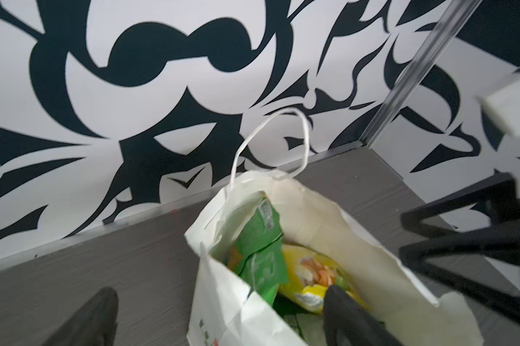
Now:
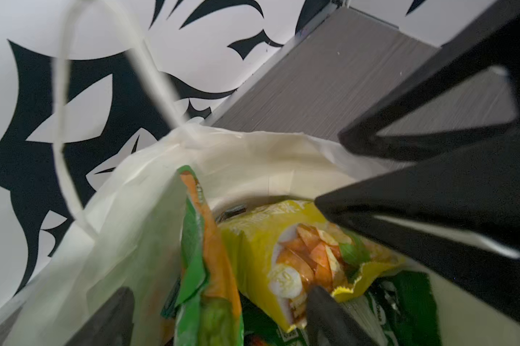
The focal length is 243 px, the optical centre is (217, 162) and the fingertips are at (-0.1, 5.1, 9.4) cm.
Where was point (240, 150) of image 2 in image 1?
[297, 198]
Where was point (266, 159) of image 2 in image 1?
[308, 211]
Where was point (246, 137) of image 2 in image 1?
[305, 192]
